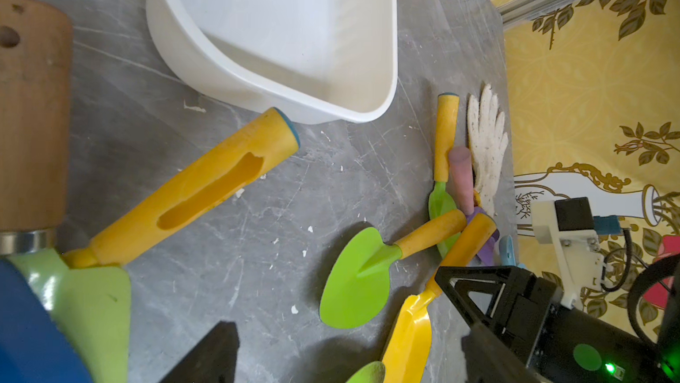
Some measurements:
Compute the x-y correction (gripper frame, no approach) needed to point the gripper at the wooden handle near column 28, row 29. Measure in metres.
Left by 0.116 m and up by 0.083 m.
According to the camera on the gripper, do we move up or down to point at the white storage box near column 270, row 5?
Up.
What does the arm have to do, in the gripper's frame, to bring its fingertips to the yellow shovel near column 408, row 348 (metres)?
Right by 0.067 m, down by 0.198 m and forward by 0.130 m.
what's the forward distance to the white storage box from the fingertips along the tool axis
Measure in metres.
0.198 m.
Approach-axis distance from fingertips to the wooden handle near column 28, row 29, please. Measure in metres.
0.057 m.
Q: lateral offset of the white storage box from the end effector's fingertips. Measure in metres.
Left by 0.057 m.
